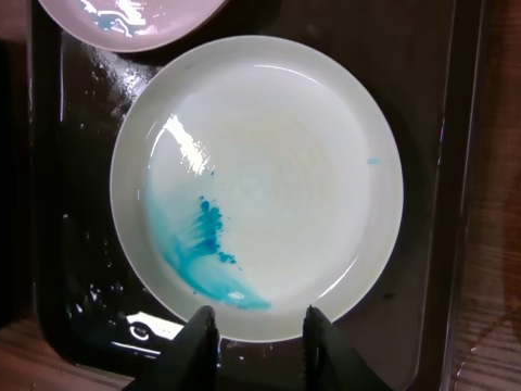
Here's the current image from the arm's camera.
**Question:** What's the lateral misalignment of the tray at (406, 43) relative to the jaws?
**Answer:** right 8cm

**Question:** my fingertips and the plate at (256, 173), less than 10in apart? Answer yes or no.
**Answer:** yes

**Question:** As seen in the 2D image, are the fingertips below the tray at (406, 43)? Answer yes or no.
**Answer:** yes

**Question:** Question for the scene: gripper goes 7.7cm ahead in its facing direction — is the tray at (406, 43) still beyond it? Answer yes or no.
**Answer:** yes

